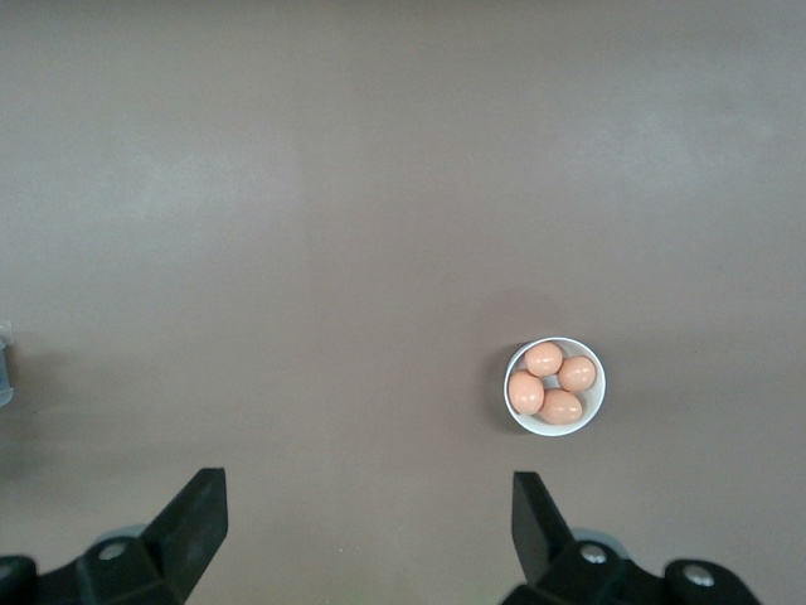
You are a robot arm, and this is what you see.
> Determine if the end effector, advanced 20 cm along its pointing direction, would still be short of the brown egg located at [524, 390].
yes
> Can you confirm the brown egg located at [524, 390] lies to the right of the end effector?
yes
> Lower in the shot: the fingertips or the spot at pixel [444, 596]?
the spot at pixel [444, 596]
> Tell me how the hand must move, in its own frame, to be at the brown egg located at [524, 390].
right: 15.2 cm; down: 8.6 cm; forward: 39.4 cm
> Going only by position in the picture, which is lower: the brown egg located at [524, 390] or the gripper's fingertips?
the gripper's fingertips
